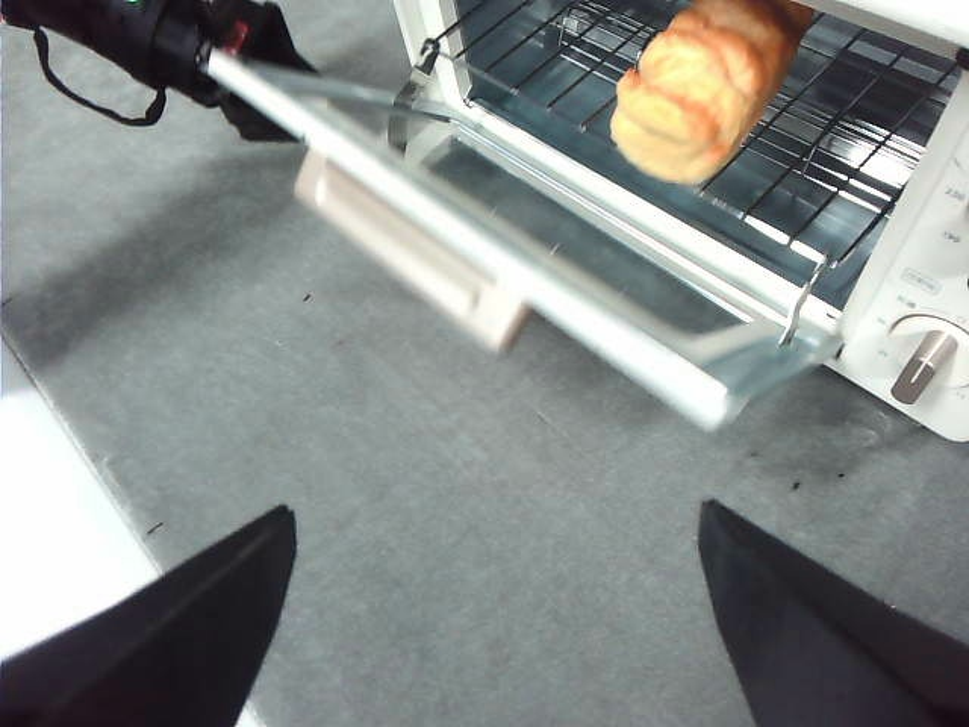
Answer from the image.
Which horizontal and vertical shift centers the end effector on the bread located at (707, 74)?
Answer: right 91 millimetres / up 80 millimetres
how far is the bread located at (707, 74) in front of gripper along the direction its pointing
Answer: about 216 millimetres
